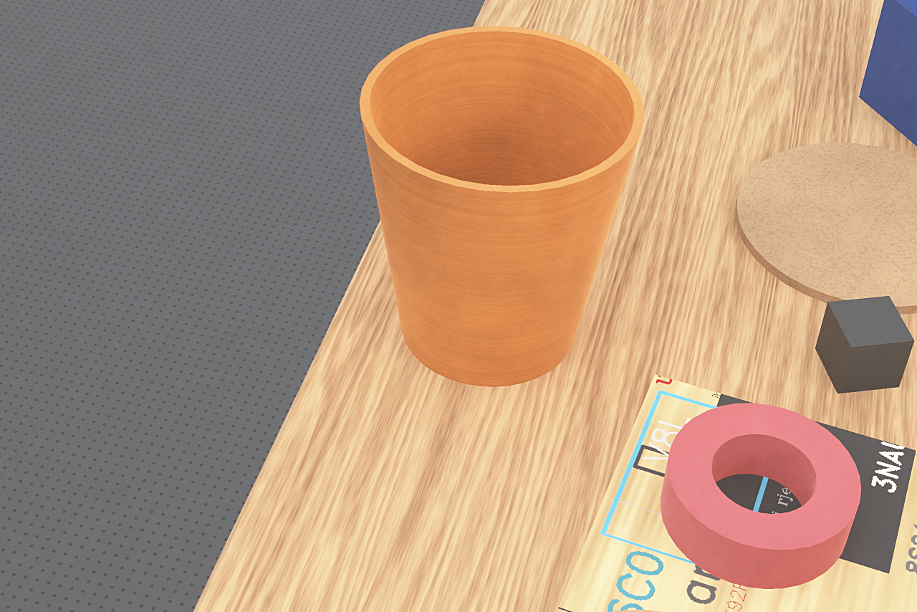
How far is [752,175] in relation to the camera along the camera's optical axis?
1.932 feet

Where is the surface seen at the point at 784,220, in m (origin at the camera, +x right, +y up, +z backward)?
(0.125, 0.033, -0.569)

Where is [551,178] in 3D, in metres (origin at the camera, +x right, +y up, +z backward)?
(0.032, 0.044, -0.517)

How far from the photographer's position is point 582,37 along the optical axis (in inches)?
26.21

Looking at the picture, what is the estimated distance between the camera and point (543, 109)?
0.505 m

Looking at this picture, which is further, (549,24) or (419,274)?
(549,24)

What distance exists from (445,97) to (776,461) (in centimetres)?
16.3

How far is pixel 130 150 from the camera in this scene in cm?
210.4

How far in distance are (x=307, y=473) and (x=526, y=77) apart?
15.1 centimetres

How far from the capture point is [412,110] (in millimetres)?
495

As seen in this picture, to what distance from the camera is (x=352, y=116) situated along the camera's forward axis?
218.1cm

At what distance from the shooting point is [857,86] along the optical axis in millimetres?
644

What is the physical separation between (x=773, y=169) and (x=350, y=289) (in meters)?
0.180

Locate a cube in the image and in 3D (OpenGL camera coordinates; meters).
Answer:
(864, 344), at (0.135, -0.013, -0.493)

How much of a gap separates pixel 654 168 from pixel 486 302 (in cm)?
15.5

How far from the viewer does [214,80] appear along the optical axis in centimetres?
223.7

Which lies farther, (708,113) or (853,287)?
(708,113)

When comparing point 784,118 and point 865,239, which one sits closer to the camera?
point 865,239
